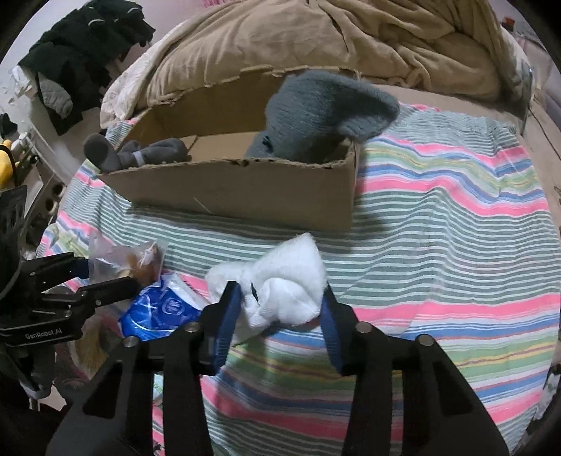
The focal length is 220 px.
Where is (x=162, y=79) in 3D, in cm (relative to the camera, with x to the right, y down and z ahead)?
(-31.2, -41.1, 42.0)

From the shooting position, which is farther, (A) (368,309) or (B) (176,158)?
(B) (176,158)

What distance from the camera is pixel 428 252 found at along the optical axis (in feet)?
0.37

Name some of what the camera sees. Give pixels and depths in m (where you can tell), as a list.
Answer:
- bed (455, 218): 0.124 m
- rumpled tan blanket (315, 38)

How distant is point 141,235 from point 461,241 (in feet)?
0.95

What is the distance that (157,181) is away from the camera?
142 mm

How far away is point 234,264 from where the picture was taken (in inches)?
5.01

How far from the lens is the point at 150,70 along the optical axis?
427 mm

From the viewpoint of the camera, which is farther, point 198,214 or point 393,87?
point 393,87

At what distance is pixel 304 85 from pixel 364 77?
13.22 inches

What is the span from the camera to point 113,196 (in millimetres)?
232

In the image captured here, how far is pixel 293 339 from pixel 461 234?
5.76 inches

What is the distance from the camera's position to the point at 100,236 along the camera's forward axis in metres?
0.21

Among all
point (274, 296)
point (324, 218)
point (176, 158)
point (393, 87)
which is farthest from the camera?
point (393, 87)

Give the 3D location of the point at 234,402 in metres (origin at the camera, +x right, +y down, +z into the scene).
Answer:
(-0.028, 0.111, 0.105)

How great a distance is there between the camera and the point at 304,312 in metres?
0.10

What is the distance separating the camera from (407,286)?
109 millimetres

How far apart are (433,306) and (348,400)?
76mm
